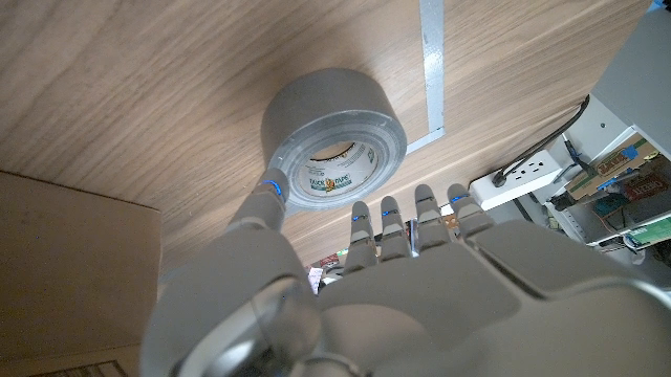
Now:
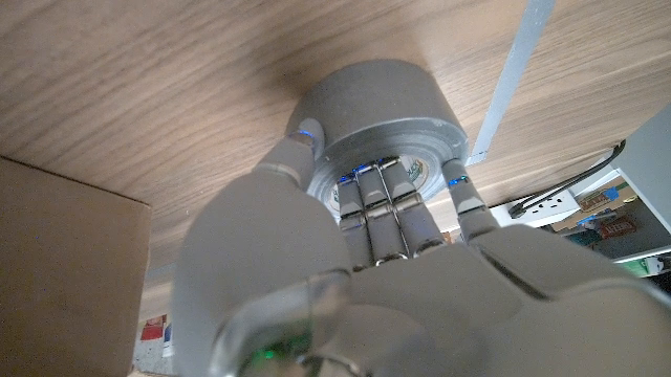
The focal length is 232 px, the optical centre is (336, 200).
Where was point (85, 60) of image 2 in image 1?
[92, 103]
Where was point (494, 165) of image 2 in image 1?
[458, 139]
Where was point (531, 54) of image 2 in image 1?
[444, 38]
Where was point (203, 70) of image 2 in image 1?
[175, 96]
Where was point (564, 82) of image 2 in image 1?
[490, 54]
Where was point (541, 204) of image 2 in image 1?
[523, 170]
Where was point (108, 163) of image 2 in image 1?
[121, 178]
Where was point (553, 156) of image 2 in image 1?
[516, 122]
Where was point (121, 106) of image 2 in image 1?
[122, 132]
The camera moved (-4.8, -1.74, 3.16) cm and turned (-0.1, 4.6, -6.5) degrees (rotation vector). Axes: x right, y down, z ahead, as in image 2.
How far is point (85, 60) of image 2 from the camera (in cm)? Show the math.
Same point in image 1: (92, 103)
Lens distortion: small, but non-square pixels can throw off triangulation
Depth: about 10.9 cm
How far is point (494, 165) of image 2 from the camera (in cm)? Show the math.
Same point in image 1: (458, 139)
Lens distortion: small
Corrected for the turn = (458, 139) rotated by (0.1, -4.6, 6.5) degrees = (441, 154)
Parallax in x = 441 - 494 = -53 px
Pixels from centre = 441 - 336 = 105 px
Depth = (focal length * move right - pixels from centre * move ahead) / parallax = (232 * (-4.8) - 105 * 3.16) / (-53) = (-1113.6 - 331.8) / (-53) = -1445.4 / (-53) = 27.3 cm
